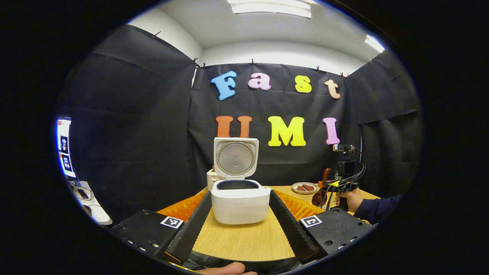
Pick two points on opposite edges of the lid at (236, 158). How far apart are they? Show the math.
Physical span ≈ 22.6 cm
Opposite edges: (214, 158), (257, 158)
Apparent span = 257 - 214 = 43 px
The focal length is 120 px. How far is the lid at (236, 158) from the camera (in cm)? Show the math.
Distance = focal length · physical span / apparent span = 120 · 22.6 / 43 = 63.1 cm
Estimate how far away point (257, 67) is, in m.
1.080
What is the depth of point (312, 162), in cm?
98.6
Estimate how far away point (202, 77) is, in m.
1.073
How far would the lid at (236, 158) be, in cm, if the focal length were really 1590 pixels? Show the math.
Distance = focal length · physical span / apparent span = 1590 · 22.6 / 43 = 835.7 cm
